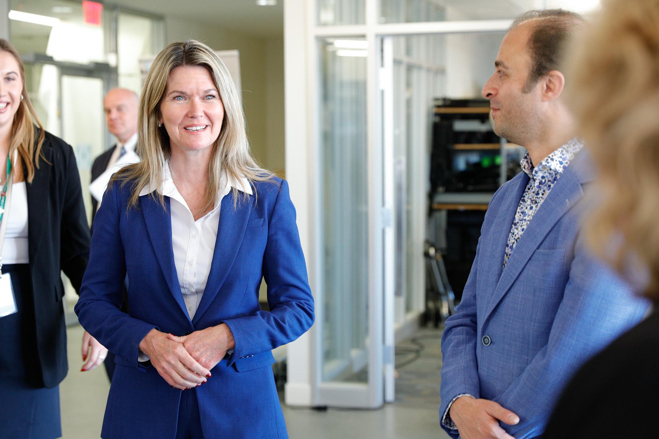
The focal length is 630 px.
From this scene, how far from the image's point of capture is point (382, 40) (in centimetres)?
425

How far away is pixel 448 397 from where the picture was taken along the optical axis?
1.46m

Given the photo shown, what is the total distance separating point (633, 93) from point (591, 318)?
0.77 m

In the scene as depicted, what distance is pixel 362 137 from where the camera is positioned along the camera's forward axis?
4.34 metres

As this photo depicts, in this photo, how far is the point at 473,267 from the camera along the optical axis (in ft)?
5.47

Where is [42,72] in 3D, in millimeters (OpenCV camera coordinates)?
(-3276, -1675, 7203)

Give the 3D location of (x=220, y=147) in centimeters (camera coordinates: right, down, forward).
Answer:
(-31, -20, 178)

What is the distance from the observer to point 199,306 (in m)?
1.60

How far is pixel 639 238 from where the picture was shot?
0.53 metres

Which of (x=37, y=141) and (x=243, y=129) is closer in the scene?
(x=243, y=129)

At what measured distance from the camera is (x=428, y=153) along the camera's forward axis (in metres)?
7.57

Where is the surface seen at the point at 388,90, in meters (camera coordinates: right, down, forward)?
(0.41, -0.88, 4.31)

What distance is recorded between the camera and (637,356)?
0.53 meters

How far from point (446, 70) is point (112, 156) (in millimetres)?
5109

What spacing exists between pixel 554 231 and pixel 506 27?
289 centimetres

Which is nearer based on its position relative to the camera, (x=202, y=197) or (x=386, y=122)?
(x=202, y=197)

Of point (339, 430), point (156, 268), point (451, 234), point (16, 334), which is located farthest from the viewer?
point (451, 234)

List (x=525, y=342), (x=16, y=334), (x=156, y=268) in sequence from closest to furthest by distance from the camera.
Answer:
1. (x=525, y=342)
2. (x=156, y=268)
3. (x=16, y=334)

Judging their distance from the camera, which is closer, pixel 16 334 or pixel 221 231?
pixel 221 231

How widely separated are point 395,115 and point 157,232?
17.7ft

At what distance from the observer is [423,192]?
7.54m

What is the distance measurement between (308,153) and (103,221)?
2.75 metres

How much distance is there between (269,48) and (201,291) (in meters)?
11.3
